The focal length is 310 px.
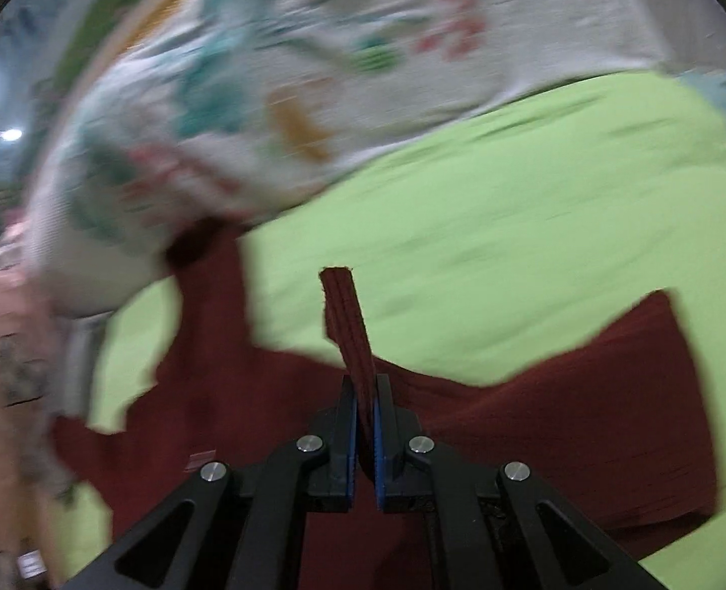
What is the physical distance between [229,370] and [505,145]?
1.186 ft

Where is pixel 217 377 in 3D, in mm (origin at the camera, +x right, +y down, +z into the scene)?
(-153, 86, 296)

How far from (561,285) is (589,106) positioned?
0.24 m

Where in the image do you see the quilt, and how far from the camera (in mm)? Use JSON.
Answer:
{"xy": [275, 83], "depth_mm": 315}

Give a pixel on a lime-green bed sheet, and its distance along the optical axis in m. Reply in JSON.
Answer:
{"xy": [517, 214], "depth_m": 0.224}

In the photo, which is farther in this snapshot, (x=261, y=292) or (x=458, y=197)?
(x=261, y=292)

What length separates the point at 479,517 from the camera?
0.159 ft

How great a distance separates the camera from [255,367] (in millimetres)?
280

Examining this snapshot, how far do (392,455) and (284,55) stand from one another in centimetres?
41.9

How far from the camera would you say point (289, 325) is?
11.91 inches

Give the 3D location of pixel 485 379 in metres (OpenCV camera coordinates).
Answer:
(0.076, 0.052, 0.178)

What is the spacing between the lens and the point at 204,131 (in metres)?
0.34

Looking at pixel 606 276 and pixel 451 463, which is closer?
pixel 451 463

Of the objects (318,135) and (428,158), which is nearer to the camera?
(428,158)

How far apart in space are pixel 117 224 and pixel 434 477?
58.8 centimetres

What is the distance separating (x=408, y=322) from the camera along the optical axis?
230 millimetres

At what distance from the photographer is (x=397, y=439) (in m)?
0.08

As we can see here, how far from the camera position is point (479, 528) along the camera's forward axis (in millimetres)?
46

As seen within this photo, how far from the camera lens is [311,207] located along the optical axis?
388 mm
